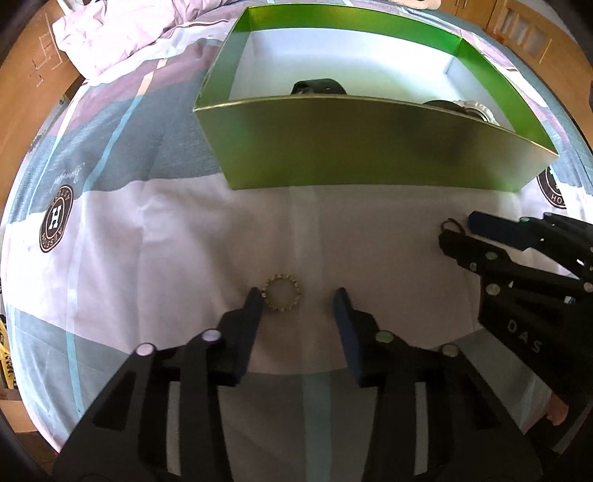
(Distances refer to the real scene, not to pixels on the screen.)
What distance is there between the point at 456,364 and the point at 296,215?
0.382ft

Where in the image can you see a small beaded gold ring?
[282,292]

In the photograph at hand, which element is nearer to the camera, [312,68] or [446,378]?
[446,378]

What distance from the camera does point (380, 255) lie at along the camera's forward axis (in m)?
0.131

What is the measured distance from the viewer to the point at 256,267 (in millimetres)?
129

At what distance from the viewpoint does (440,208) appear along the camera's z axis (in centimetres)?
14.1

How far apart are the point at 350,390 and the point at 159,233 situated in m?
0.156

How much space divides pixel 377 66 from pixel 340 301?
0.266m

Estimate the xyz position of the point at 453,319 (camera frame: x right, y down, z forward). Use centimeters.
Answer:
(10.2, 5.4, 11.5)

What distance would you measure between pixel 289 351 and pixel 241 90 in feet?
0.638

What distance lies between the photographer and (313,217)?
139 mm

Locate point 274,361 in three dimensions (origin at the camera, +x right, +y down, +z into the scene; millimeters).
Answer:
(-12, 69, 111)

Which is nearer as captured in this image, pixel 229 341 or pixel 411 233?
pixel 229 341

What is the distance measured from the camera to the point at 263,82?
0.188 meters

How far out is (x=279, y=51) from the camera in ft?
0.675

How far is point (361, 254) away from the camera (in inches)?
5.15

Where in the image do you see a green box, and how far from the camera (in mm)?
[370,148], 111 mm

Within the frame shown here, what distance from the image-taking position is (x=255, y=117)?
9.0cm

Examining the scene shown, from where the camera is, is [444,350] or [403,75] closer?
[444,350]
